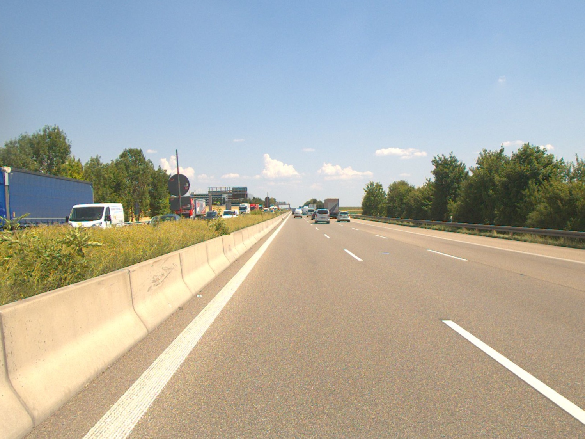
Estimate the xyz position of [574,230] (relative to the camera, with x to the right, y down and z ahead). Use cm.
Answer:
(1681, 60, 3709)

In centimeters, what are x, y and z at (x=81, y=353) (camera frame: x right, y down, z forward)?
(-193, 117, 584)

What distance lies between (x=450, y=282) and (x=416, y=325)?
221 inches

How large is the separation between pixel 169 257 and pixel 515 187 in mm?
40882

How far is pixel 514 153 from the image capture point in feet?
165

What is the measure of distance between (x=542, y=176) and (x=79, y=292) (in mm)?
44861

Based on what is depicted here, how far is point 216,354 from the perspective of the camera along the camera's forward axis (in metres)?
6.84

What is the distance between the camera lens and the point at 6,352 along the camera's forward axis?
4.42 metres

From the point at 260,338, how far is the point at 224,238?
11.3m

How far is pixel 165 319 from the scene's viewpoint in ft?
29.3

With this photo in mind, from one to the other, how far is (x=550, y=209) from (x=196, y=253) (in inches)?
1308

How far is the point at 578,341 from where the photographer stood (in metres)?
7.54

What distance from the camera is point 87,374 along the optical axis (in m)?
5.64

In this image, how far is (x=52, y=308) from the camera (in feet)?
17.8

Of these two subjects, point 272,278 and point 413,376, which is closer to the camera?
point 413,376

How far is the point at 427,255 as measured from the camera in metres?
23.2

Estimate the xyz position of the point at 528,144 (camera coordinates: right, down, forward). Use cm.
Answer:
(1846, -562, 4872)

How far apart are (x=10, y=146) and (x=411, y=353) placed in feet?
172

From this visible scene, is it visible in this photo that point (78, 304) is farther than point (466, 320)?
No

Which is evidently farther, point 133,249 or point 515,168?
point 515,168

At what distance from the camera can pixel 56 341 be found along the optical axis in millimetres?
5352

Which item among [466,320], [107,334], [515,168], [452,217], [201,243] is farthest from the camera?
[452,217]

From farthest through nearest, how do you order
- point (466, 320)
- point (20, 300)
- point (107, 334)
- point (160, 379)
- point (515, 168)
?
point (515, 168), point (466, 320), point (107, 334), point (160, 379), point (20, 300)
